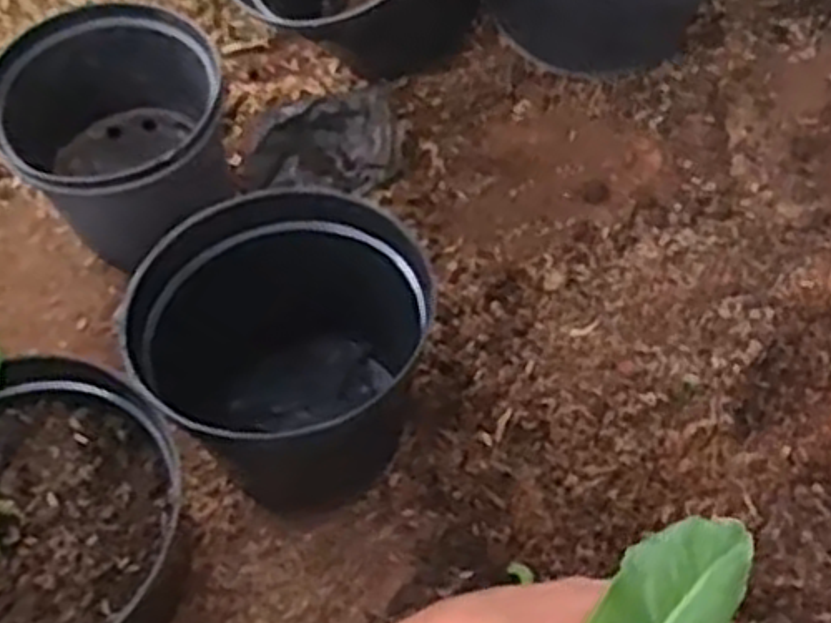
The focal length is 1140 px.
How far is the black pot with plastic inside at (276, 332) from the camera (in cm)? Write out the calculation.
Opposite edges: (285, 188), (285, 514)
Real size ≈ 20.7 cm
Size in pixels = 514 − 188 = 326 px
Depth = focal length × real size / size in pixels = 1140 × 20.7 / 326 = 72.4 cm
